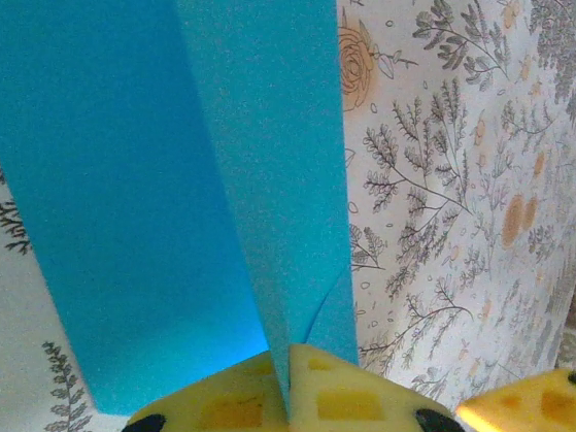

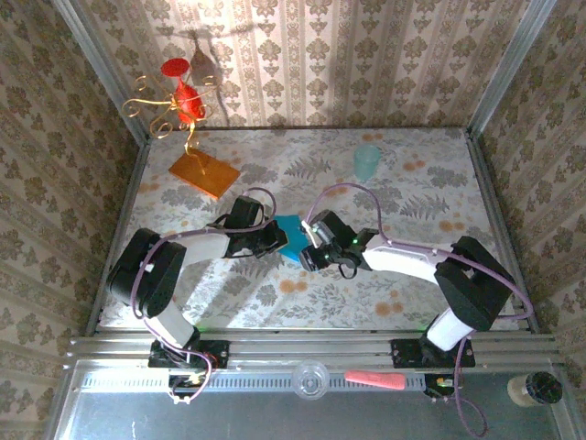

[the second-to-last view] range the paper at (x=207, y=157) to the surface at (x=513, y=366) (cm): 42.1
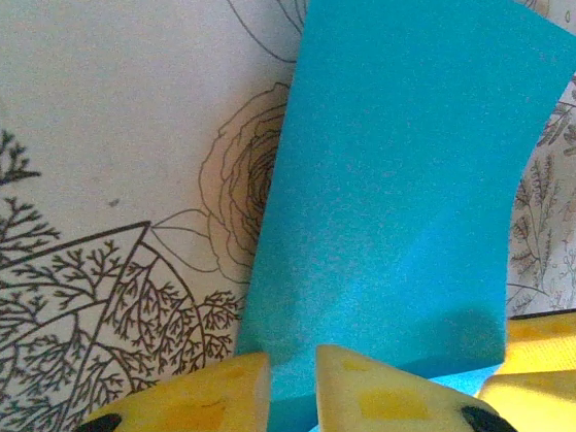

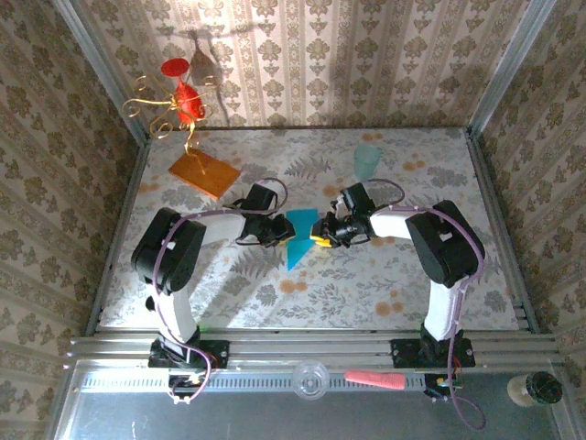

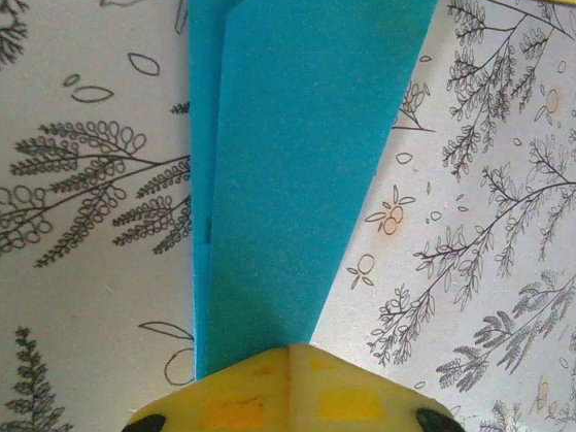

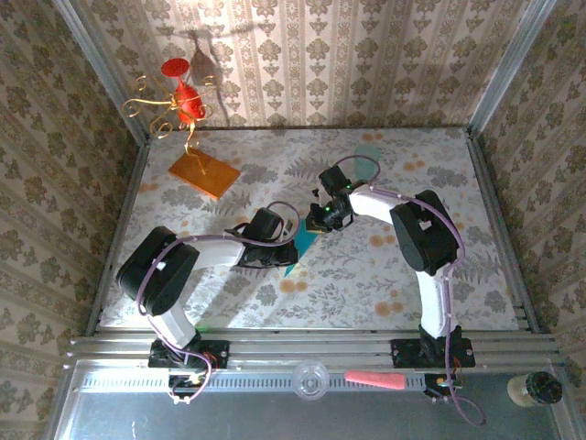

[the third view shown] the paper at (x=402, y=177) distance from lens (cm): 9.8
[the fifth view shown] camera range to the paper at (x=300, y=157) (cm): 8.7
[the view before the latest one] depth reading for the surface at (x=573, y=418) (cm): 22.1
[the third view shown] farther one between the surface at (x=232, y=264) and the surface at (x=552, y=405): surface at (x=552, y=405)
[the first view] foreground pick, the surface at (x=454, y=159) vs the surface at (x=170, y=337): surface at (x=170, y=337)
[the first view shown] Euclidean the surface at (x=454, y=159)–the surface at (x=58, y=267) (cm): 18.4
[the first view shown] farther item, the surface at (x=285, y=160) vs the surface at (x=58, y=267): surface at (x=285, y=160)
